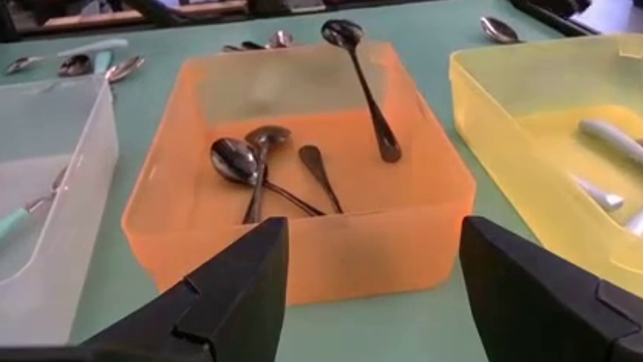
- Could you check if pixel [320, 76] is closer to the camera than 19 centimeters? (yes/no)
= No
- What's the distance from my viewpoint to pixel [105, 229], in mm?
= 376
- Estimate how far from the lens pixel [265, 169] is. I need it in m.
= 0.409
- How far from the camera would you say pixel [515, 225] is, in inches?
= 13.9
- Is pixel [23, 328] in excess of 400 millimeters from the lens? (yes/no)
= No
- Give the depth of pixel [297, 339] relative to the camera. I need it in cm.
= 28.5
